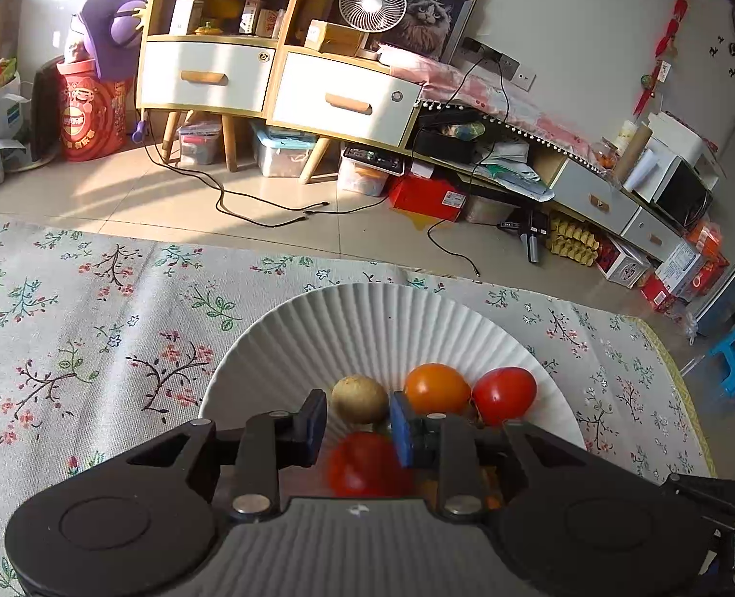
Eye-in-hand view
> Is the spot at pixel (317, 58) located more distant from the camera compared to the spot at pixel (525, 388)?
Yes
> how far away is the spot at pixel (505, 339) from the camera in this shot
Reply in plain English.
21.7 cm or so.
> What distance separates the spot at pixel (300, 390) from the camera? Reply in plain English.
Somewhere near 16.5 cm.
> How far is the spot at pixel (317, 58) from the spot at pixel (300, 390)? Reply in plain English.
Close to 84.8 cm.
